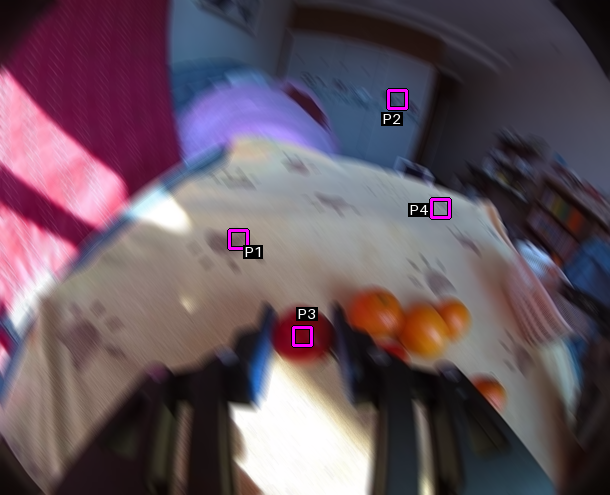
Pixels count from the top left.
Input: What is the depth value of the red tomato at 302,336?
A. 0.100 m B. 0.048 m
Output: A.
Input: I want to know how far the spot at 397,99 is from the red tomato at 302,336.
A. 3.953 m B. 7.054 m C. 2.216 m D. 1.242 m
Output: A.
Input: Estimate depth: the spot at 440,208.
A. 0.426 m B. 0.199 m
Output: A.
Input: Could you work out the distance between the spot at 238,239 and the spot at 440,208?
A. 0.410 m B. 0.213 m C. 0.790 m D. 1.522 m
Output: A.
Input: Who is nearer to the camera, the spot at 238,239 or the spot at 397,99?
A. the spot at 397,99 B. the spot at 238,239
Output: B.
